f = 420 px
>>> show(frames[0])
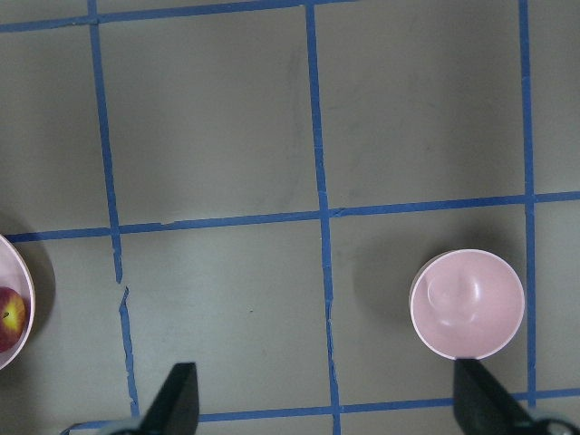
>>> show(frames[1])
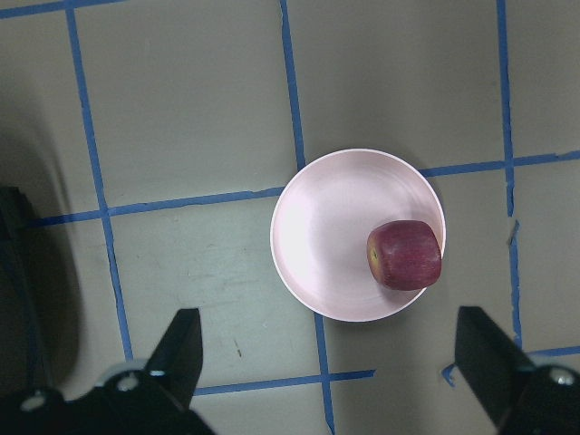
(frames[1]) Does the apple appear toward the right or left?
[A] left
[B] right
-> B
